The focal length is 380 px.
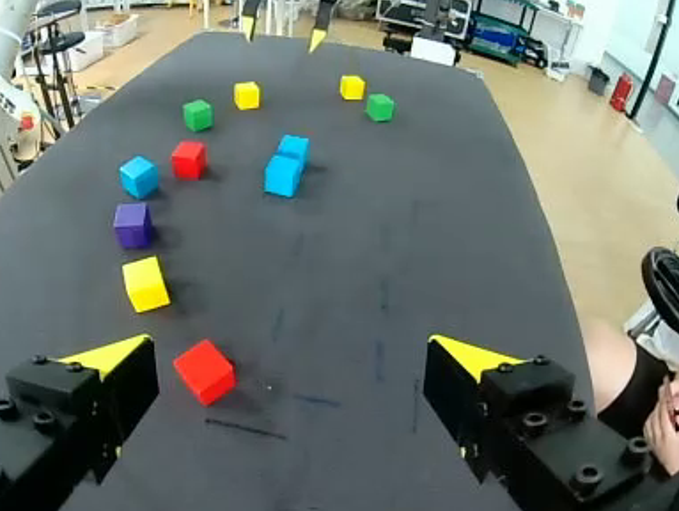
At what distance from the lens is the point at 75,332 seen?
0.823ft

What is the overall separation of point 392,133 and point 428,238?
20.4cm

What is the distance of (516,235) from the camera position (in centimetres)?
40.7

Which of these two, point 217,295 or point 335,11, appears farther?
point 335,11

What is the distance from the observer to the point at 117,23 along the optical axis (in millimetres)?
2482

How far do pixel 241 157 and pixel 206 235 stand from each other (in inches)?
5.25

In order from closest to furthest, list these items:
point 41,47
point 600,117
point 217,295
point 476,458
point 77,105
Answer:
1. point 476,458
2. point 217,295
3. point 41,47
4. point 77,105
5. point 600,117

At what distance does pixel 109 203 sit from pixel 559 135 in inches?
111.26

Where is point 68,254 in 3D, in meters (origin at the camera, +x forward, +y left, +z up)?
(0.297, 0.263, -0.007)

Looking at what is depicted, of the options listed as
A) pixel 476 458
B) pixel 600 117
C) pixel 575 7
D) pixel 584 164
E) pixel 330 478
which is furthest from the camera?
pixel 575 7

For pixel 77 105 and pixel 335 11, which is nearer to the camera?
pixel 77 105

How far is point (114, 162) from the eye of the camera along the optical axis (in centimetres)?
39.4

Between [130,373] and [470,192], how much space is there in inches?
17.15

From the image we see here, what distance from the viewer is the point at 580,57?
3.496 metres

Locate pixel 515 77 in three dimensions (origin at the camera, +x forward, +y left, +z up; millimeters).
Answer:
(3027, -1737, 1643)

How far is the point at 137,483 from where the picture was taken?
0.626ft

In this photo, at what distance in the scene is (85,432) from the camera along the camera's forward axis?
6.1cm

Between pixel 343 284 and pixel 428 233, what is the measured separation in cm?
11.7

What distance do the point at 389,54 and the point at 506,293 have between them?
2.077 ft

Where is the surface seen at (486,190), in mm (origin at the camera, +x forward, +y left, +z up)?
(455, -192, 79)

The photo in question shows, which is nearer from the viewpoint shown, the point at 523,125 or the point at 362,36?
the point at 523,125

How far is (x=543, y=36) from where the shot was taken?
10.948 feet

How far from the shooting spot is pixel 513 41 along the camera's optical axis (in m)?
3.233
